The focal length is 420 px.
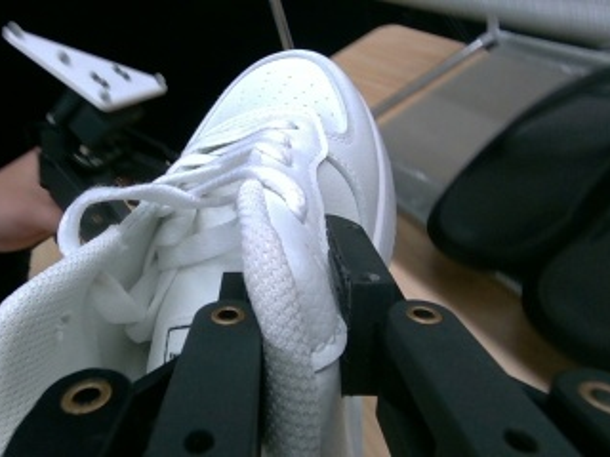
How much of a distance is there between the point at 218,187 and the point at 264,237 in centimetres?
4.1

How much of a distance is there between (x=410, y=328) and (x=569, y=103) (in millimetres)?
377

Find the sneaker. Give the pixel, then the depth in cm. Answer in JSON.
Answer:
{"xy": [284, 160], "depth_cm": 11.3}

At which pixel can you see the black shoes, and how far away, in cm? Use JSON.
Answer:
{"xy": [572, 212], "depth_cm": 29.7}

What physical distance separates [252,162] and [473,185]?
27.1 centimetres

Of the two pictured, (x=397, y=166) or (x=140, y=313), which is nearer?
(x=140, y=313)

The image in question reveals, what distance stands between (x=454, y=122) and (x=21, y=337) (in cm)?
43.8

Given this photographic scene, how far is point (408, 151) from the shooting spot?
429 millimetres

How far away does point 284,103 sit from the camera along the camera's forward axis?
159mm

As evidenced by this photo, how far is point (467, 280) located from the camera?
327 mm

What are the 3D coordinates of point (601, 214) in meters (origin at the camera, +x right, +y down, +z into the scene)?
(0.198, -0.010, 0.296)

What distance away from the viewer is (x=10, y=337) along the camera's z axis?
2.91 inches

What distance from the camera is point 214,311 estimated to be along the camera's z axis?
2.83 inches

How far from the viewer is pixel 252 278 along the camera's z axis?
74mm

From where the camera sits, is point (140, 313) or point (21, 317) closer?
point (21, 317)

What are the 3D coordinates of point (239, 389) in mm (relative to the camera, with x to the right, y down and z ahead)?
(-9, 22, 55)

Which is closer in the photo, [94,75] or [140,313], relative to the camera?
[140,313]

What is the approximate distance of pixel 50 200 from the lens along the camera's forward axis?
28.1cm

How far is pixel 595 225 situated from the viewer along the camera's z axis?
0.959 feet
